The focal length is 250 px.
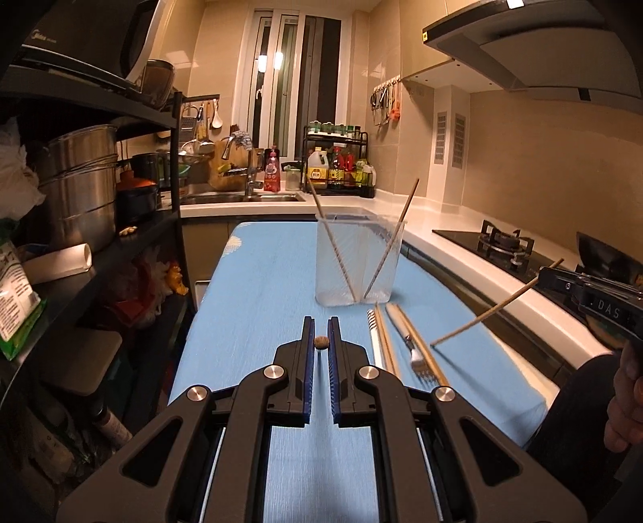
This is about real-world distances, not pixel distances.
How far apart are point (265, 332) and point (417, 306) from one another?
28.0 cm

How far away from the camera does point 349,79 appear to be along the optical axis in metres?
1.39

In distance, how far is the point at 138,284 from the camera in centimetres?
65.3

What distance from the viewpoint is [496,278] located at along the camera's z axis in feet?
1.45

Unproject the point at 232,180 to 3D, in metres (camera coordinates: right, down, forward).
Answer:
(-0.528, -0.475, 1.330)

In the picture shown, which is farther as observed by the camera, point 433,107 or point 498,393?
point 433,107

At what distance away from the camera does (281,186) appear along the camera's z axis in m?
1.53

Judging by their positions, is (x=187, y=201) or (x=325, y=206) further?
(x=187, y=201)

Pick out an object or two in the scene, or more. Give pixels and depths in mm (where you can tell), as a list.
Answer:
- gas hob (504,243): 644 mm
- white spoon (376,342): 339 mm
- blue cloth (261,290): 466 mm
- clear plastic container (358,262)
- wooden chopstick (320,342)
- fork (416,354): 317 mm

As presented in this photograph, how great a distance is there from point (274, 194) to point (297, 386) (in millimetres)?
1416

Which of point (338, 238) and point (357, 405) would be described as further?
point (338, 238)

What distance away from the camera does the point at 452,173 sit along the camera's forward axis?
3.633 ft

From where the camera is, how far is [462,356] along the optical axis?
310mm

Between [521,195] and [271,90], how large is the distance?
1.60 meters

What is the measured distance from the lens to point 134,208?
2.065 feet

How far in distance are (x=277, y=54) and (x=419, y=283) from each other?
1738 mm

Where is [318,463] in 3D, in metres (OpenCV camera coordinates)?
(-0.004, 0.185, 0.172)

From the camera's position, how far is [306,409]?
0.07m
